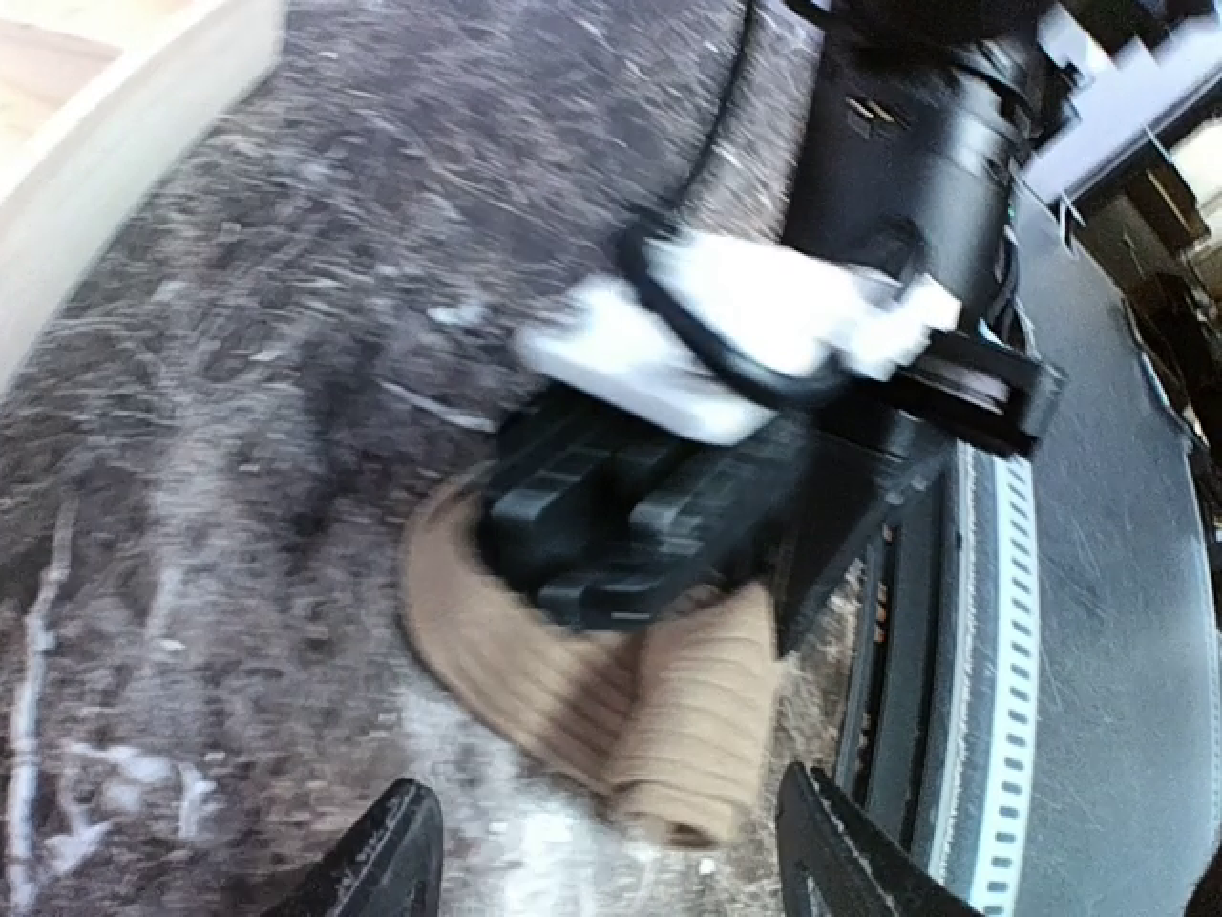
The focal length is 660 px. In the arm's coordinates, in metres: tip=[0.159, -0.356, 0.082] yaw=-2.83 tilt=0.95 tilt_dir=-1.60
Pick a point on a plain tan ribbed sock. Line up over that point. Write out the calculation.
Plain tan ribbed sock: pixel (655, 717)
Where the gripper would land: (492, 790)
Offset right in the image ≈ 0.030 m
Offset up in the image ≈ 0.018 m
Image right, in the arm's axes = (cos(yaw), sin(yaw)) = (cos(-2.83), sin(-2.83)) = (-0.952, -0.307)
Image up, in the arm's axes = (-sin(yaw), cos(yaw)) = (0.307, -0.952)
Move = offset right × image right + offset up × image up = 0.030 × (-0.952, -0.307) + 0.018 × (0.307, -0.952) = (-0.023, -0.026) m
Target = tip + move = (0.159, -0.356) + (-0.023, -0.026) = (0.136, -0.382) m
Distance to move = √((-0.023)² + (-0.026)²) = 0.035 m
Already lined up (within 0.02 m)? 0.035 ≥ 0.02, so no
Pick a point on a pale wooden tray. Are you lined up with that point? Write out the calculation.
Pale wooden tray: pixel (111, 85)
Where the gripper would land: (492, 790)
Offset right in the image ≈ -0.137 m
Offset up in the image ≈ 0.155 m
Image right, in the arm's axes = (cos(yaw), sin(yaw)) = (cos(-2.83), sin(-2.83)) = (-0.952, -0.307)
Image up, in the arm's axes = (-sin(yaw), cos(yaw)) = (0.307, -0.952)
Move = offset right × image right + offset up × image up = -0.137 × (-0.952, -0.307) + 0.155 × (0.307, -0.952) = (0.178, -0.106) m
Target = tip + move = (0.159, -0.356) + (0.178, -0.106) = (0.337, -0.462) m
Distance to move = √(0.178² + (-0.106)²) = 0.207 m
Lined up (within 0.02 m)? 0.207 ≥ 0.02, so no
